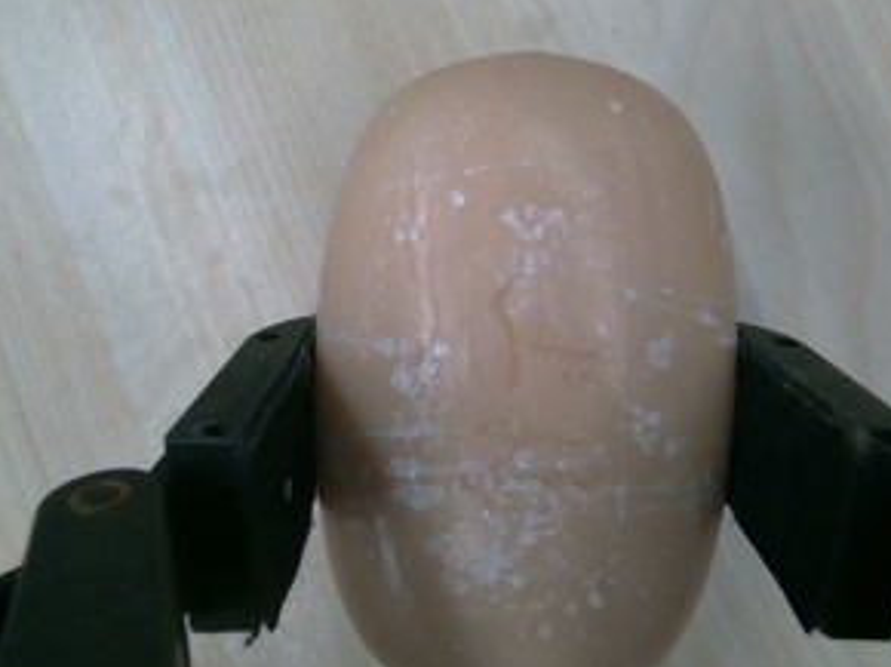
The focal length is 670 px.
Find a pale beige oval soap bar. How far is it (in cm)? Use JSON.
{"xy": [526, 345], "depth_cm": 6.8}
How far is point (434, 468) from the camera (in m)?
0.071
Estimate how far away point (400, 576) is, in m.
0.074
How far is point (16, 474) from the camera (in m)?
0.141
